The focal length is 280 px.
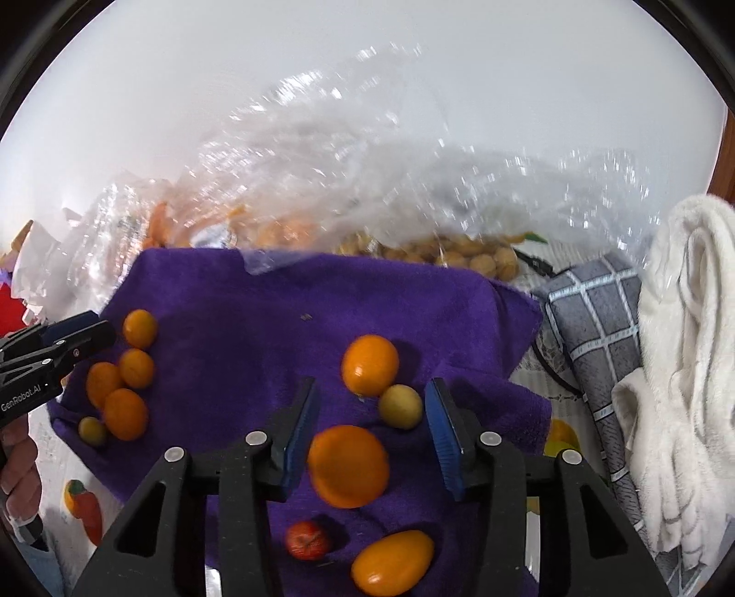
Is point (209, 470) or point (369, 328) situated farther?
point (369, 328)

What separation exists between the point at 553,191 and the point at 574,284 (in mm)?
73

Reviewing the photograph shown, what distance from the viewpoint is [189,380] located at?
6.83 inches

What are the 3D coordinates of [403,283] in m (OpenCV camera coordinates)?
(0.020, -0.019, 0.186)

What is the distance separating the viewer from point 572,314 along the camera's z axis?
156 mm

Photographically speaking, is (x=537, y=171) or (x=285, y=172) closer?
(x=537, y=171)

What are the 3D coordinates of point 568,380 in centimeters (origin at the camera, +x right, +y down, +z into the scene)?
(14.2, 4.9, 16.6)

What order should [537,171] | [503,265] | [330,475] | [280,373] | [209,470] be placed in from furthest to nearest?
[503,265] > [280,373] > [537,171] > [330,475] > [209,470]

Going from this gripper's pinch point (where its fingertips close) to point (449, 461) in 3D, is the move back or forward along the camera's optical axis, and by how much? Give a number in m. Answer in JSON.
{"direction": "back", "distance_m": 0.054}

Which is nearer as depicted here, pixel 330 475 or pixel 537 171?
pixel 330 475

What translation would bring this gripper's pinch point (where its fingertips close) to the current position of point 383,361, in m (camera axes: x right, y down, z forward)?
(0.004, -0.010, 0.023)

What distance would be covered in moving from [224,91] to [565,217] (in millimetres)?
321

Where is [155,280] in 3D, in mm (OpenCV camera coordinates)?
(-217, -32, 219)

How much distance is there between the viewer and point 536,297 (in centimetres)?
18.4

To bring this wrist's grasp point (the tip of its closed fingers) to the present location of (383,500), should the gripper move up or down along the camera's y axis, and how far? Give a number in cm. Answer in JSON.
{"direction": "down", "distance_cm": 6.2}

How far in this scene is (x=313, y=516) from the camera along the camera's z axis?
0.398ft

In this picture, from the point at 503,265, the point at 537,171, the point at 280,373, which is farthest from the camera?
the point at 503,265

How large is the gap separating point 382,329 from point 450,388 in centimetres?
6.8

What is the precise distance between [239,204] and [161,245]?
10.7 cm

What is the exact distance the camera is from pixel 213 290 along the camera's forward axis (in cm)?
21.8

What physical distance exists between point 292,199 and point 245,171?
0.221ft

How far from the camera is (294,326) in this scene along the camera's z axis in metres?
0.20

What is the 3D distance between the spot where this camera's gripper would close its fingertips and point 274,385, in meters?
0.08

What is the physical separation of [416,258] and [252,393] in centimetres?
14.6

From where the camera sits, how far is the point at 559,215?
137 millimetres

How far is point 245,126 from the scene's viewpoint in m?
0.21

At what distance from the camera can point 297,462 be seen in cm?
7.4
